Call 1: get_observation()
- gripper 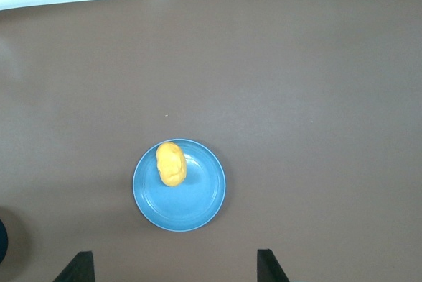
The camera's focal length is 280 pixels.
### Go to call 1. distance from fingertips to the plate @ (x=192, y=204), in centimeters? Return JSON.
{"answer_cm": 44.5}

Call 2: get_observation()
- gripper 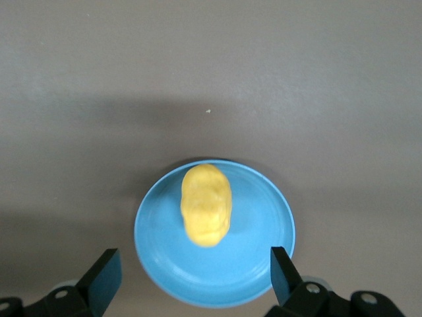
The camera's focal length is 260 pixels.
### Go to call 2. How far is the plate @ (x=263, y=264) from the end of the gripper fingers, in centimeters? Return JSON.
{"answer_cm": 20.1}

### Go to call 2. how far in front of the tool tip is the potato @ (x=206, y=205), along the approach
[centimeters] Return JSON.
{"answer_cm": 10.3}

